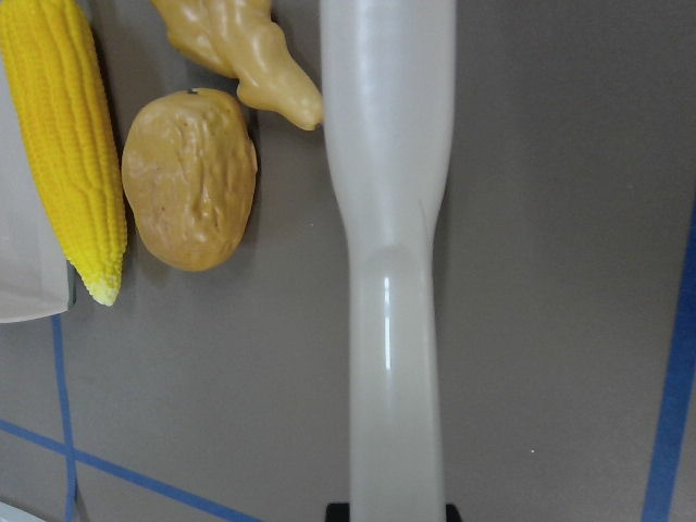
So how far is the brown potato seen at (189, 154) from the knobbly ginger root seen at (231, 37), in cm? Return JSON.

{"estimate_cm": 5.9}

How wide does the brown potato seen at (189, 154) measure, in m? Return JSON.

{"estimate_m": 0.066}

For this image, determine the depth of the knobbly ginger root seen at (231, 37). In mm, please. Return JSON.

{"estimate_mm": 238}

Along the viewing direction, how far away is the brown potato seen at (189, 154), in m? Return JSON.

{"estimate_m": 0.235}

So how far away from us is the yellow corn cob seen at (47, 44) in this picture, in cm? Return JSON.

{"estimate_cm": 27.3}

